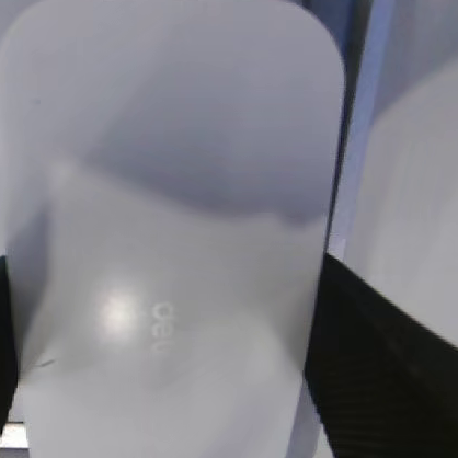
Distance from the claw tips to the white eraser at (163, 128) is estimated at 4 cm.
